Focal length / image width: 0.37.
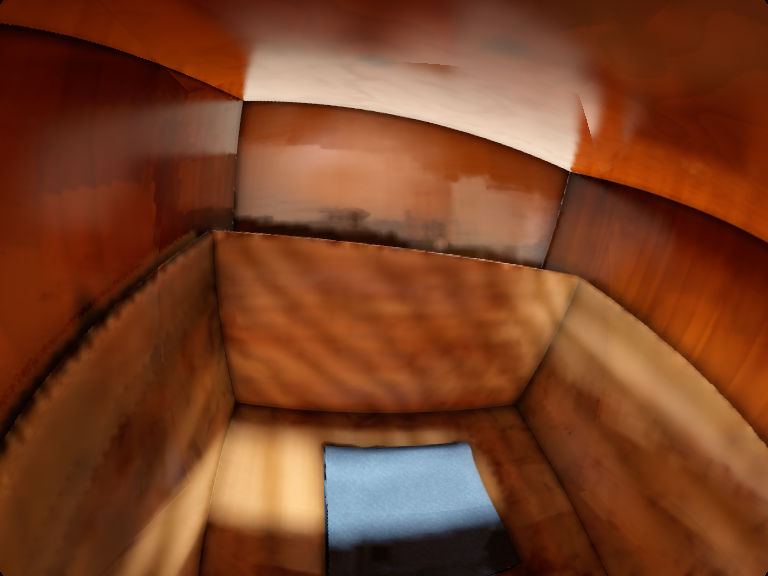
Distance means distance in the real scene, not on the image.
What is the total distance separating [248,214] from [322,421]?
21.2 cm

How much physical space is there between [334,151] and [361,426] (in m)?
0.26

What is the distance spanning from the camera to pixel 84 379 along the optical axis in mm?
57

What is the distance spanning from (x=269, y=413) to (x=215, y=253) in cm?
16.3

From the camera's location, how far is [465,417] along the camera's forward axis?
287 millimetres

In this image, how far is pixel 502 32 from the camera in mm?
50

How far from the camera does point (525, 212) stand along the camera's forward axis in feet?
0.94

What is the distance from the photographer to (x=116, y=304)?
3.27 inches

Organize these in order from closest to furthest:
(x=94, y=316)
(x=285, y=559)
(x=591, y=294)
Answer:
(x=94, y=316) < (x=285, y=559) < (x=591, y=294)

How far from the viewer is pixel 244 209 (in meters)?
0.24

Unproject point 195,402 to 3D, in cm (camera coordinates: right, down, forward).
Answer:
(-12.7, 7.7, 15.5)

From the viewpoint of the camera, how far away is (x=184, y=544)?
0.09 meters

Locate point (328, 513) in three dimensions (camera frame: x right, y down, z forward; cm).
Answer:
(-4.1, 16.8, 16.6)

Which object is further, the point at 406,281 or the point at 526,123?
the point at 406,281

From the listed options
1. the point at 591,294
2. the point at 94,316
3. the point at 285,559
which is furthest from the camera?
the point at 591,294

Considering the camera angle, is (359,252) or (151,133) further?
(359,252)

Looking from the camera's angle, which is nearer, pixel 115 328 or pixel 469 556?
pixel 115 328

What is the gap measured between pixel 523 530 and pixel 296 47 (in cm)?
34.9

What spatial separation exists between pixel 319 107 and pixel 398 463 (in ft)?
1.05

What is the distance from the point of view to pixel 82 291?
0.219ft

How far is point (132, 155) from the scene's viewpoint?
0.09m

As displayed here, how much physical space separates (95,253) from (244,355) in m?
0.17

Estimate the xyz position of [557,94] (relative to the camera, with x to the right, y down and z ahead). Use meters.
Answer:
(0.067, -0.074, 0.079)
